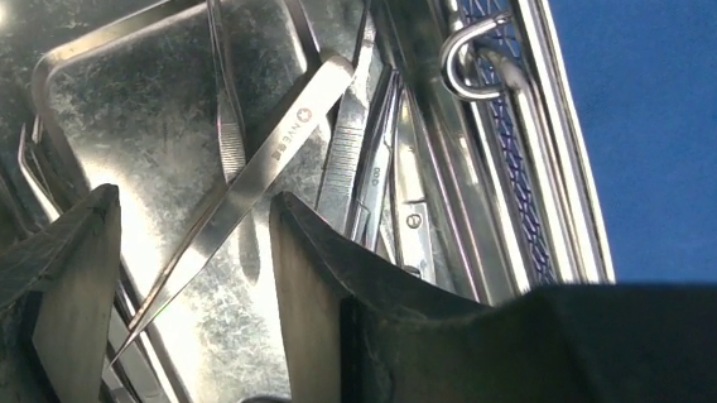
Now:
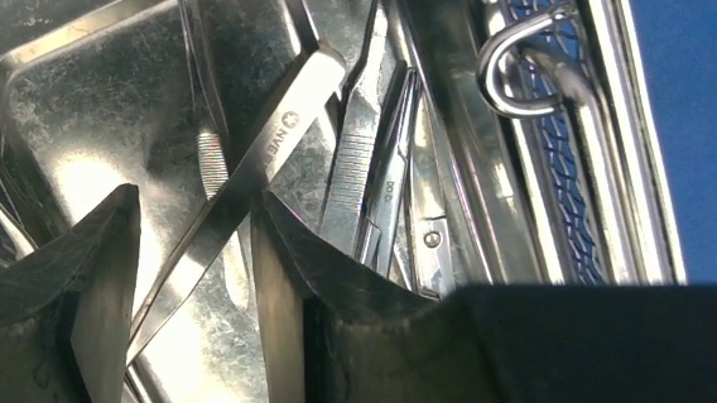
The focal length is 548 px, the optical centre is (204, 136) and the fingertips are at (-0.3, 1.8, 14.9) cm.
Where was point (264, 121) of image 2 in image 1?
[281, 116]
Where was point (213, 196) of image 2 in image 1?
[231, 179]
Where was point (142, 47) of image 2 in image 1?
[166, 48]
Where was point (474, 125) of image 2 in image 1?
[448, 121]
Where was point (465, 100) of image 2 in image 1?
[440, 99]
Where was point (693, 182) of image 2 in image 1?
[640, 176]
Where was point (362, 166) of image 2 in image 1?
[353, 154]
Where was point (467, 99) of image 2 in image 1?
[442, 98]
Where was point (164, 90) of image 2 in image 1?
[184, 85]
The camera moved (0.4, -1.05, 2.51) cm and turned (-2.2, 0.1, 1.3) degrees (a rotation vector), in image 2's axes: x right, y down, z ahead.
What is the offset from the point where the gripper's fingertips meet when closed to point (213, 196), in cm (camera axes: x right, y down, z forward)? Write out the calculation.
Same point in image 1: (231, 179)
Lens distortion: small
Without the rotation = (231, 179) rotated by (2.2, -0.1, -1.3) degrees = (231, 157)
Shift in y = 157 − 196 = -39 px
Pixels from centre = 157 − 136 = 21 px
Depth = (focal length × move down − pixels from centre × move ahead) ÷ shift = (548 × (-1.05) − 21 × 2.51) ÷ (-39) = (-575.4 − 52.71) ÷ (-39) = -628.11 ÷ (-39) = 16.1 cm
Right of the camera = (x − centre x) × depth ÷ focal length = (213 − 204) × 16.1 ÷ 548 = 0.3 cm
Down from the camera = (y − centre y) × depth ÷ focal length = (196 − 136) × 16.1 ÷ 548 = 1.8 cm
From the fingertips = (right, down, depth) − fingertips = (0.3, 1.8, 16.1) − (-0.3, 1.8, 14.9) = (0.6, 0.0, 1.2) cm
Would the fingertips close on that exact spot? maybe
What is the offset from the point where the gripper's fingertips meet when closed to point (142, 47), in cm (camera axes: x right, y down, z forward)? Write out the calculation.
Same point in image 1: (166, 48)
Lens distortion: small
Without the rotation = (166, 48) rotated by (2.2, -0.1, -1.3) degrees = (163, 27)
Shift in x = 163 − 142 = 21 px
Pixels from centre = 163 − 204 = -41 px
Depth = (focal length × move right − pixels from centre × move ahead) ÷ shift = (548 × 0.4 − (-41) × 2.51) ÷ 21 = (219.2 − (-102.91)) ÷ 21 = 322.11 ÷ 21 = 15.3 cm
Right of the camera = (x − centre x) × depth ÷ focal length = (142 − 204) × 15.3 ÷ 548 = -1.7 cm
Down from the camera = (y − centre y) × depth ÷ focal length = (47 − 136) × 15.3 ÷ 548 = -2.5 cm
From the fingertips = (right, down, depth) − fingertips = (-1.7, -2.5, 15.3) − (-0.3, 1.8, 14.9) = (-1.4, -4.3, 0.4) cm
Would the fingertips close on that exact spot? no
